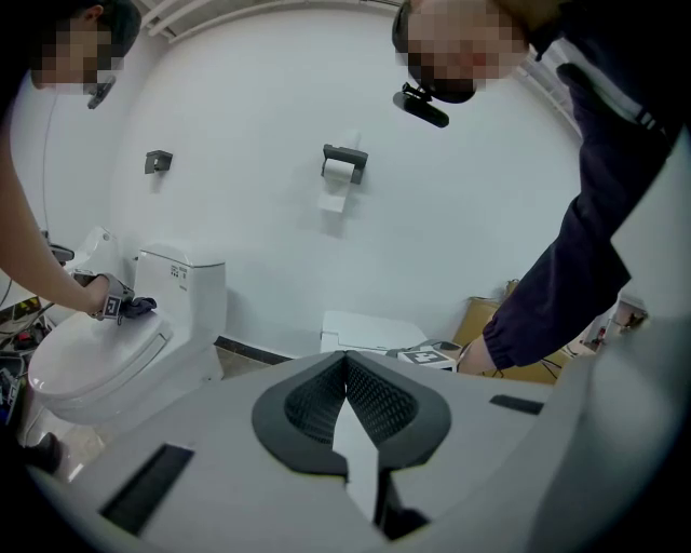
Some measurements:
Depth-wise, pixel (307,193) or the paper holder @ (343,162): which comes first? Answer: the paper holder @ (343,162)
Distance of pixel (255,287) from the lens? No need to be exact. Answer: roughly 717 mm
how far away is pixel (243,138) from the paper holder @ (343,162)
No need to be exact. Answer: roughly 523 mm
